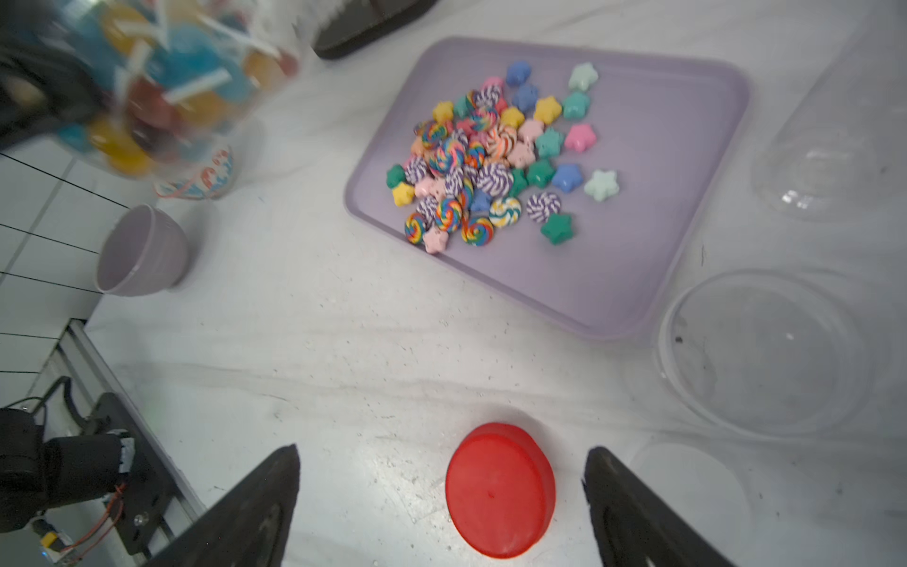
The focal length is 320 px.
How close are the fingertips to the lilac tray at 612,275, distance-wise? 0.197 m
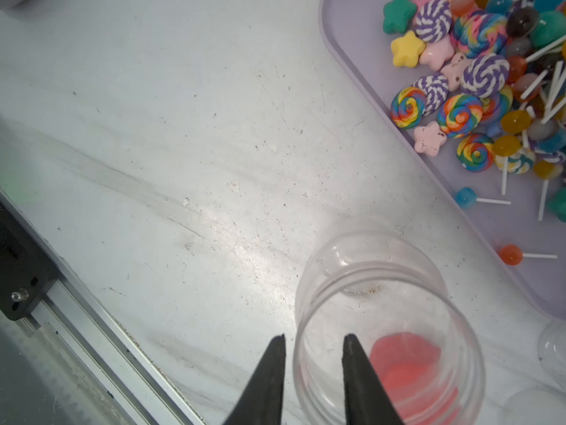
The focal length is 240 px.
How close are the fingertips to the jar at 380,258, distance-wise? 0.119 m
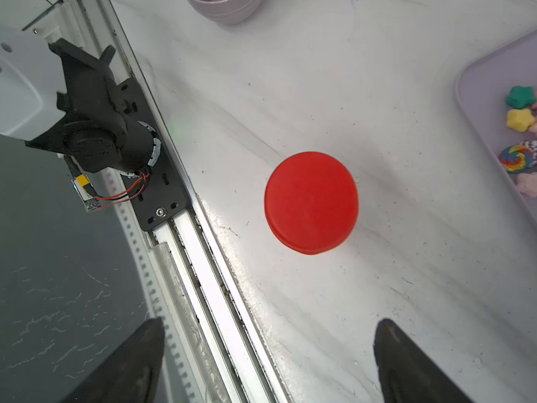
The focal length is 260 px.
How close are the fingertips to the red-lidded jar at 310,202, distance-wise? 0.097 m
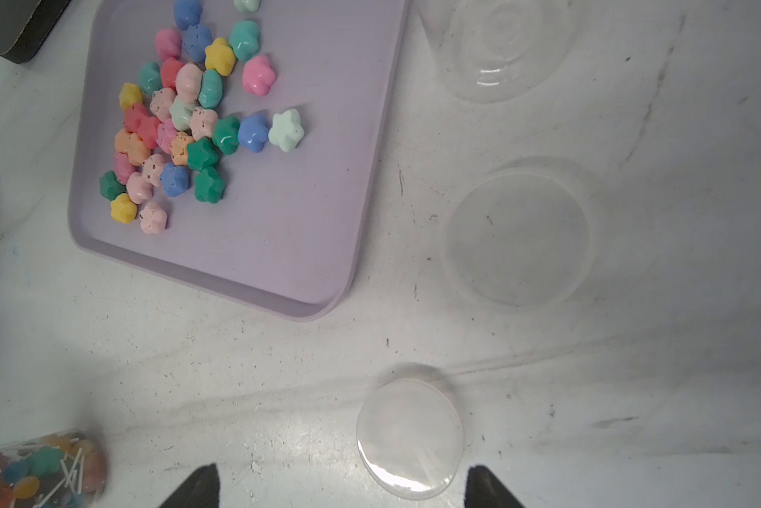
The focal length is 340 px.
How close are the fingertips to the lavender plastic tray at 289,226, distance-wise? 0.161 m
